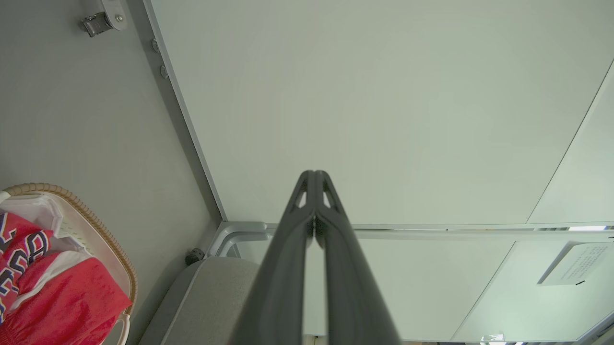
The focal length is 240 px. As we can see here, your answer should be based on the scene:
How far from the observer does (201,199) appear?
88.7cm

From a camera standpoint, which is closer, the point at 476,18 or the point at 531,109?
the point at 476,18

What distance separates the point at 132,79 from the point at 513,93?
3.147 ft

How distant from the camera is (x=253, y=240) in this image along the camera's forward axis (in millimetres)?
1005

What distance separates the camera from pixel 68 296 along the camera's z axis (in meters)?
0.289

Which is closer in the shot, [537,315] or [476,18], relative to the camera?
[476,18]

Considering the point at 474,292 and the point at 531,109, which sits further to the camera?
the point at 474,292

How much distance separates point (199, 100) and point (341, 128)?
41.4 cm

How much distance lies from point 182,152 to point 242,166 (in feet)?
0.682

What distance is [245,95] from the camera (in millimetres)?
645

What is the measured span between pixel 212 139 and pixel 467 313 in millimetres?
1475

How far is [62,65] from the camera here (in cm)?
41.8

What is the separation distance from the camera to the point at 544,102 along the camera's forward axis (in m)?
0.566

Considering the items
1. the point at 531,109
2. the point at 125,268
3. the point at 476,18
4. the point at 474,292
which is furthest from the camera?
the point at 474,292

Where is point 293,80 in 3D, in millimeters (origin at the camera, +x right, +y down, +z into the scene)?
(-35, -220, 611)

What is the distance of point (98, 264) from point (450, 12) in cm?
81.6

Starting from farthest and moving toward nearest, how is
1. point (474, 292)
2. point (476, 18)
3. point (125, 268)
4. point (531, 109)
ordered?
1. point (474, 292)
2. point (531, 109)
3. point (476, 18)
4. point (125, 268)

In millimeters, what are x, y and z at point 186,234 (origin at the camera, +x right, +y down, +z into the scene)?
(-416, 243, 798)

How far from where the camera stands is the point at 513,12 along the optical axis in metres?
0.474

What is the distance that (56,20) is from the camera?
40.2 centimetres

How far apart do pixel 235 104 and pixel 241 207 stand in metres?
0.410

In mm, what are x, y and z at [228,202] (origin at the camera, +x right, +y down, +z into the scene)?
(-301, 145, 886)

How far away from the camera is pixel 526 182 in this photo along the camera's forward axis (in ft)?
2.333
